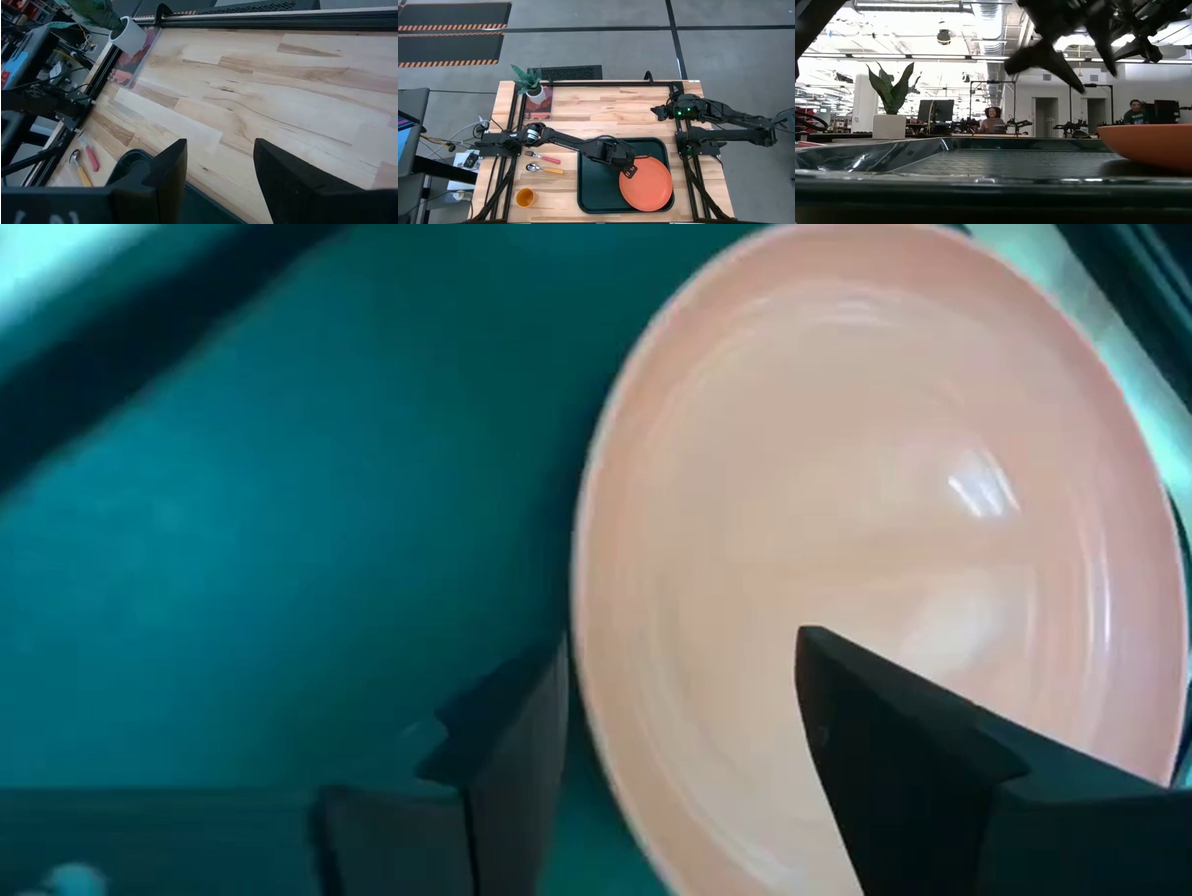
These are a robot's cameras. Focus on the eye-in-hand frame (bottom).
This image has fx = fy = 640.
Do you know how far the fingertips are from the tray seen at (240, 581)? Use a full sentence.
The tray seen at (240, 581) sits 0.123m from the gripper's fingertips.
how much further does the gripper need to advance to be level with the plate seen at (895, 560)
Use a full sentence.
Moving straight along its axis, the tool tip reaches the level of the plate seen at (895, 560) after 0.113m.
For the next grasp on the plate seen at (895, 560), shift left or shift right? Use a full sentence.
To grasp the plate seen at (895, 560), the jaws have to slide right.
